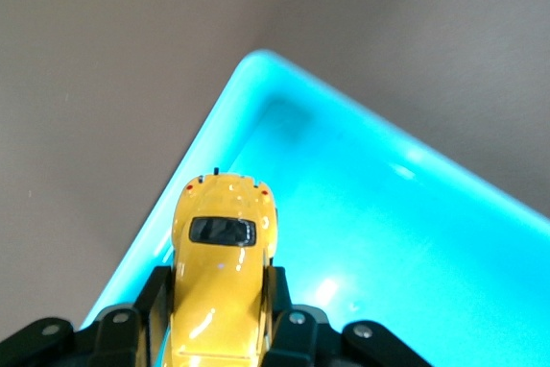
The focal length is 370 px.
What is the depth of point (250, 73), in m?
0.218
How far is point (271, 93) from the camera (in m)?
0.286
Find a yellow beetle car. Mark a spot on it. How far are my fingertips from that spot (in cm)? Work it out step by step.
Where the fingertips would meet: pixel (220, 288), depth ≈ 16.4 cm
Yellow beetle car: pixel (225, 226), depth ≈ 14.6 cm
Ahead = object depth - fingertip depth = 14.6 - 16.4 = -1.8 cm
Right of the fingertips ≈ 0.3 cm
Down from the fingertips ≈ -3.1 cm
Distance = sqrt(ahead^2 + right^2 + down^2) = sqrt((-1.8)^2 + 0.3^2 + (-3.1)^2) = 3.6 cm
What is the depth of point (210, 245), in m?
0.144
